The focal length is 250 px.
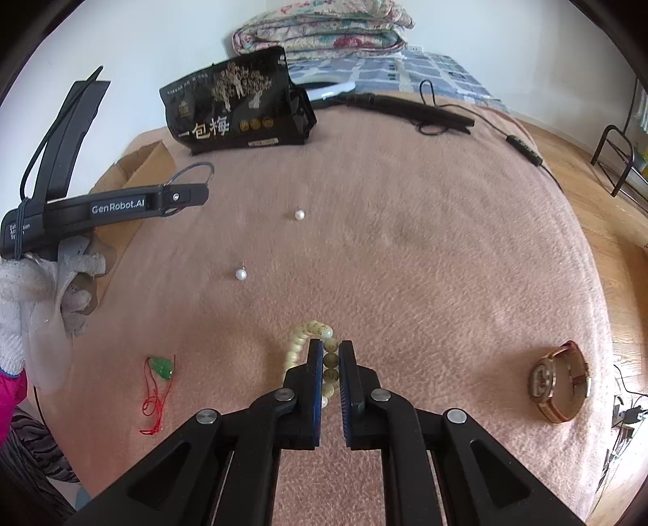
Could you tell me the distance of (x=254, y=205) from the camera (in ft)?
0.796

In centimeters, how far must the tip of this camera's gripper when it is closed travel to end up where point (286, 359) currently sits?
4.3

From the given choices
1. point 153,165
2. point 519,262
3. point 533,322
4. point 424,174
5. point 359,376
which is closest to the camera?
point 359,376

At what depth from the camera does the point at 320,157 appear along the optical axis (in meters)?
0.273

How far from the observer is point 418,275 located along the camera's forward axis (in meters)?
0.178

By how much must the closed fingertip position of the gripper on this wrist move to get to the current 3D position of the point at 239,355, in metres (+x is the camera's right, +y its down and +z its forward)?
(-0.063, 0.017, 0.037)

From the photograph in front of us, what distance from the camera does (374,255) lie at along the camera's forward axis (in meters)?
0.192

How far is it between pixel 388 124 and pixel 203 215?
28.2 centimetres

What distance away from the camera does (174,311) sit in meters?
0.192

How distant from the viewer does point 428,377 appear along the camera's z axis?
142 mm

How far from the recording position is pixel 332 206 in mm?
226

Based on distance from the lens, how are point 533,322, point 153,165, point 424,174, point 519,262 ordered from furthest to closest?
1. point 153,165
2. point 424,174
3. point 519,262
4. point 533,322

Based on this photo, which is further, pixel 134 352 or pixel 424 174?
pixel 424 174

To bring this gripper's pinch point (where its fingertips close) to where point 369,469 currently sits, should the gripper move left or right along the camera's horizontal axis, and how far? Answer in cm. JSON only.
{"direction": "right", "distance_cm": 2.6}

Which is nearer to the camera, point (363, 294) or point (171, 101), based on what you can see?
point (363, 294)

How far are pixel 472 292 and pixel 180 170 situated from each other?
1.396 feet

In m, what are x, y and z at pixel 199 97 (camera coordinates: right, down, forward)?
(-0.184, -0.268, 0.256)

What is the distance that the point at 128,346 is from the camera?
0.590 ft

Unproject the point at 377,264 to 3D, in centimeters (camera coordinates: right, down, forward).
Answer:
(4.0, -1.3, 18.8)

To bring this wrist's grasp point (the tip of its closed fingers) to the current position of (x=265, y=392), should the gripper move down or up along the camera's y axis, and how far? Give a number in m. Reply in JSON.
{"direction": "down", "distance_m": 0.038}

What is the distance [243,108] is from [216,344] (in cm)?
29.6

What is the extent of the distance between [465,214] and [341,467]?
22.9cm

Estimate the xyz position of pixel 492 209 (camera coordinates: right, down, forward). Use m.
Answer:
(0.166, -0.071, 0.201)

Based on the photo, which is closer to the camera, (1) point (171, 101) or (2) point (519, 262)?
(2) point (519, 262)

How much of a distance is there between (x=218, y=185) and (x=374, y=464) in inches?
12.72

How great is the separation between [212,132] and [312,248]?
272mm

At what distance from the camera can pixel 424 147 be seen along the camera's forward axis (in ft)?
0.871
